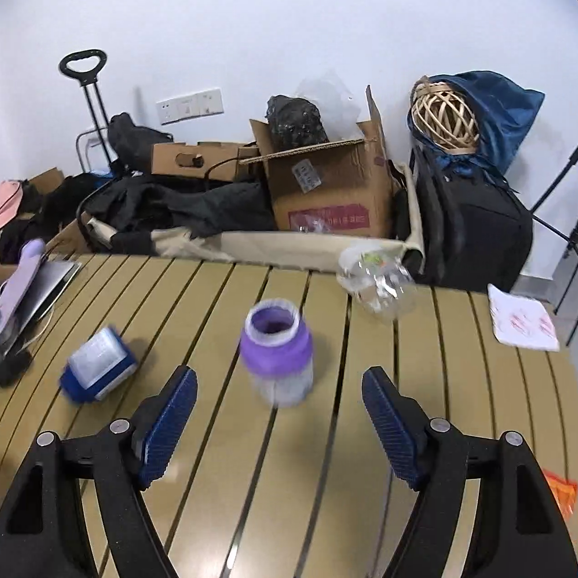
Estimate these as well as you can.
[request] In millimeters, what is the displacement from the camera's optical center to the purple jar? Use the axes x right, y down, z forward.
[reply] -2, 43, 210
